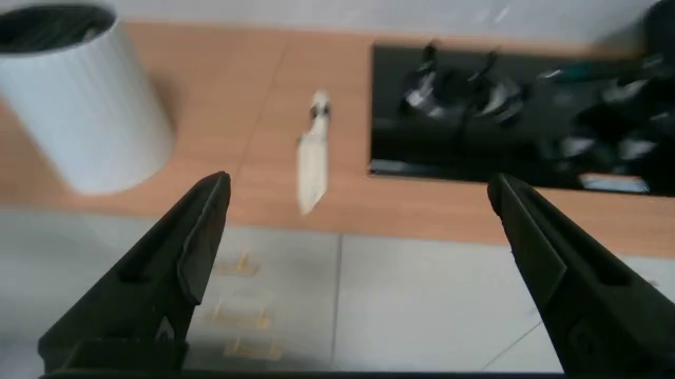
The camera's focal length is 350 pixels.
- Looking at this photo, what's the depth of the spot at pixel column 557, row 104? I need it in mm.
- Its depth is about 655mm.
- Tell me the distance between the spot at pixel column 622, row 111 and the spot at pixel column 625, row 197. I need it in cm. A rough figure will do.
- 21cm
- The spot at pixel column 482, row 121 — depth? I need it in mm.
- The spot at pixel column 482, row 121 sits about 616mm away.
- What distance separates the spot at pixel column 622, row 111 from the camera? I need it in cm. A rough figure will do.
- Approximately 63cm.
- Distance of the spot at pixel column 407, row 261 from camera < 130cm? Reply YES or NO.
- YES
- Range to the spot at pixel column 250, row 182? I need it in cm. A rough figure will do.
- It's about 50cm away.
